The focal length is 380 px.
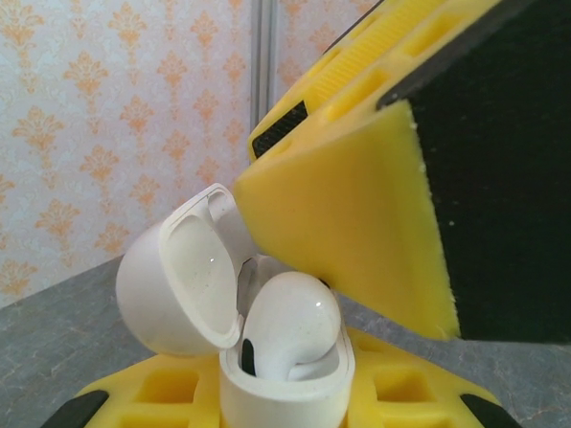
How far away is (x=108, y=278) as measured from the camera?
0.559m

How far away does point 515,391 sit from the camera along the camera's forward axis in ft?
1.377

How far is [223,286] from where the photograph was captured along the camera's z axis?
0.069 meters

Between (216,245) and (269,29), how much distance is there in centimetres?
72.0

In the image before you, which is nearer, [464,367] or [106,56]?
[464,367]

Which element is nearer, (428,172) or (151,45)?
(428,172)

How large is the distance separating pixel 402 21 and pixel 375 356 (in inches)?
2.68

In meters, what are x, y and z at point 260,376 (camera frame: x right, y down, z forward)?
(-0.004, 0.026, 0.060)

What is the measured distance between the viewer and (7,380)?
0.387m

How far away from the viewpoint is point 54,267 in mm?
529

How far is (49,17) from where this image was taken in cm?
43.8

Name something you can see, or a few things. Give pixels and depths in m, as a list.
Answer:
- white case (181,286): 0.058 m

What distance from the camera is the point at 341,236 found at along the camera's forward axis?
0.054 m

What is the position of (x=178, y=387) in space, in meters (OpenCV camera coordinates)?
(-0.020, 0.033, 0.071)

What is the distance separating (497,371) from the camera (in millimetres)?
442

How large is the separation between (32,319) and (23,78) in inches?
11.72

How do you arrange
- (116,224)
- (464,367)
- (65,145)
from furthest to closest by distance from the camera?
1. (116,224)
2. (65,145)
3. (464,367)

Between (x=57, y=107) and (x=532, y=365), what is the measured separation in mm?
670
